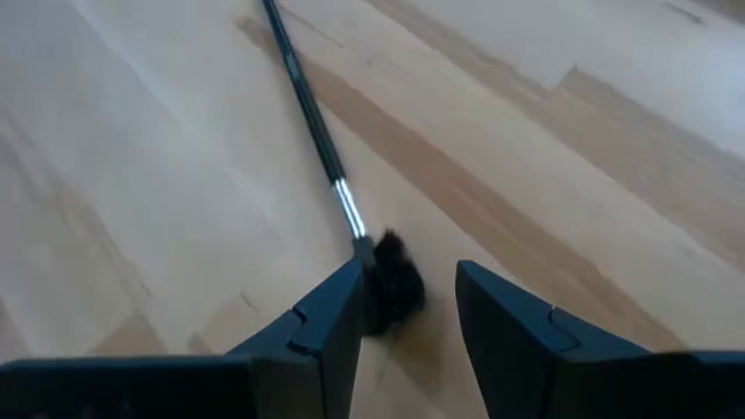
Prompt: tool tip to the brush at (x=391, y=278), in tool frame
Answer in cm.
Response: Left 0.6 cm / down 0.7 cm / forward 1.0 cm.

